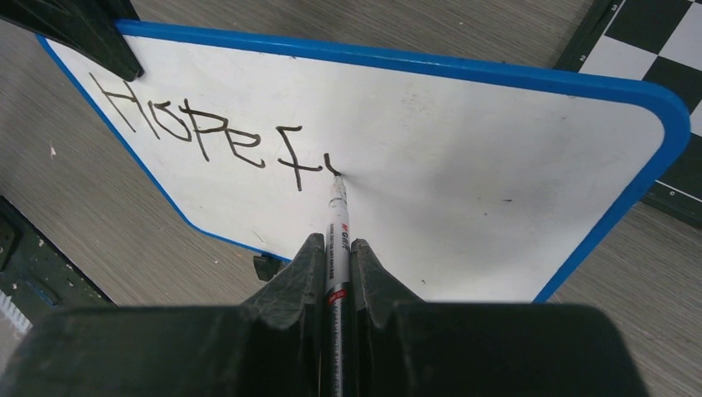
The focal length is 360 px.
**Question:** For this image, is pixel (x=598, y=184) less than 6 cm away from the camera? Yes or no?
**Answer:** no

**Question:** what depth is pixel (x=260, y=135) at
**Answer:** about 19.2 cm

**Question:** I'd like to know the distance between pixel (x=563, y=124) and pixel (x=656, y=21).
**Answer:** about 19.2 cm

